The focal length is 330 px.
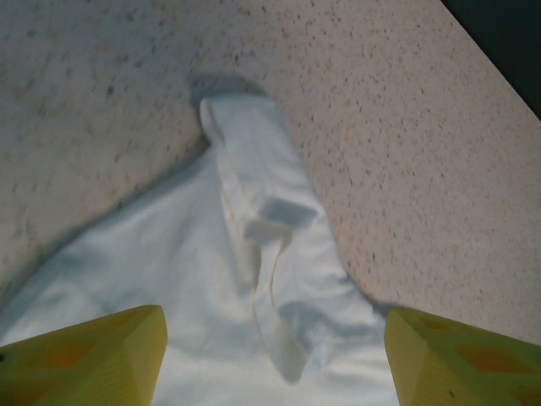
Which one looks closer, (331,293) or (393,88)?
(331,293)

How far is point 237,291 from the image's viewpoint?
0.195 m

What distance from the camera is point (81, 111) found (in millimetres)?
156

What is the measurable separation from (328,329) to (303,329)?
0.022 m

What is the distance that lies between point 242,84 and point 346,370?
0.692 feet

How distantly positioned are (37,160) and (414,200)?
27.1 centimetres

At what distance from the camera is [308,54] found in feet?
0.757

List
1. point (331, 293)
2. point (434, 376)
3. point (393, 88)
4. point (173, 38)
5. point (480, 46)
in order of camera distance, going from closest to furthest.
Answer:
point (434, 376), point (173, 38), point (331, 293), point (393, 88), point (480, 46)

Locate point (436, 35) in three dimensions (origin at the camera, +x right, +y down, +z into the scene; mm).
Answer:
(161, -162, 316)

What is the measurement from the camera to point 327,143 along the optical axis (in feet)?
0.776

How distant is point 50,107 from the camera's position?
0.490 ft

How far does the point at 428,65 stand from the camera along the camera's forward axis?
0.307 meters

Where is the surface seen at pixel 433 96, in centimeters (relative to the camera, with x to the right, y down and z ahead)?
(15.4, -10.1, 30.9)

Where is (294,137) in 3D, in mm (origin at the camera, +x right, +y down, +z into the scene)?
(16, -44, 221)

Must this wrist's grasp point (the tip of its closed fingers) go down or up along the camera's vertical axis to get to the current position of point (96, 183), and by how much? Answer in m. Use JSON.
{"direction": "up", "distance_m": 0.043}

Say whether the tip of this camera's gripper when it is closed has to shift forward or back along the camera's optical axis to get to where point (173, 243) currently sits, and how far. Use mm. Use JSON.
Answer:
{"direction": "forward", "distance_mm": 83}

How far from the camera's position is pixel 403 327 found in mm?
82

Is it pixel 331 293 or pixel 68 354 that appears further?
pixel 331 293

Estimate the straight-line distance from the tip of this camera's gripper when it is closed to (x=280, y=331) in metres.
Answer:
0.126

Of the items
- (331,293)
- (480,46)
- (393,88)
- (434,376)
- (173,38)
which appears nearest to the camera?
(434,376)

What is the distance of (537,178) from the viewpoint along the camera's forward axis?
1.389 ft

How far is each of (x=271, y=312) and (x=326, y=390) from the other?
75 mm

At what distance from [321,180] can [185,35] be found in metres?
0.125

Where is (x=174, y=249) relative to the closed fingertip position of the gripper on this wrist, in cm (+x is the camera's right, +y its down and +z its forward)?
(-5.3, -0.9, 8.3)

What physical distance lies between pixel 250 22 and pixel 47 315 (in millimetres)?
196

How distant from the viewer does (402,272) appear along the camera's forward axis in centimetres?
27.5

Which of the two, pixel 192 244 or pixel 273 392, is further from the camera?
pixel 273 392
